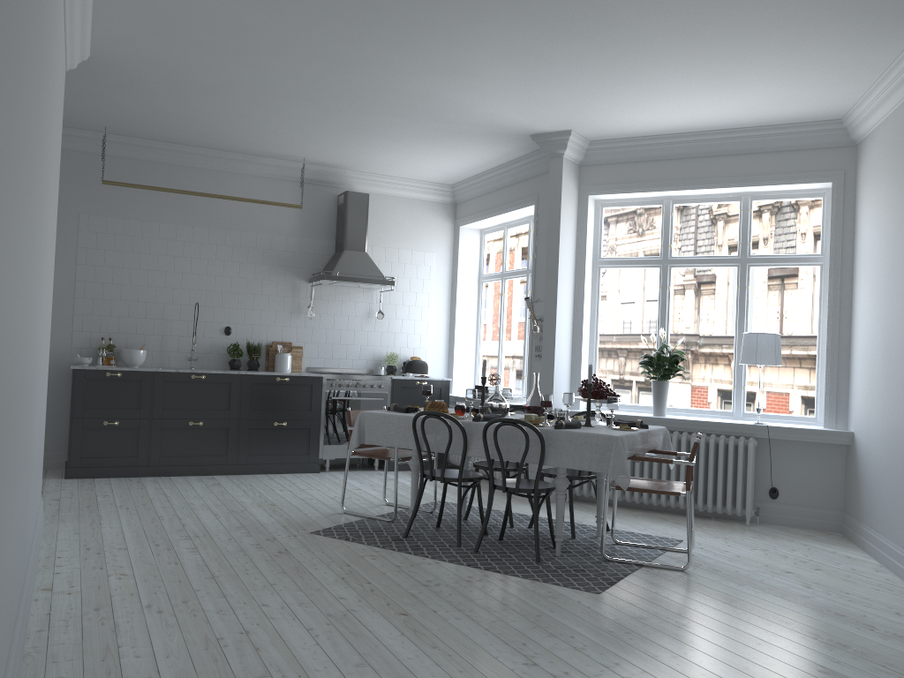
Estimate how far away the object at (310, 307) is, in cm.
873.4
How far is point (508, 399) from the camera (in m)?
6.087
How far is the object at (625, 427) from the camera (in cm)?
531.1
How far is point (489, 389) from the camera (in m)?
8.650
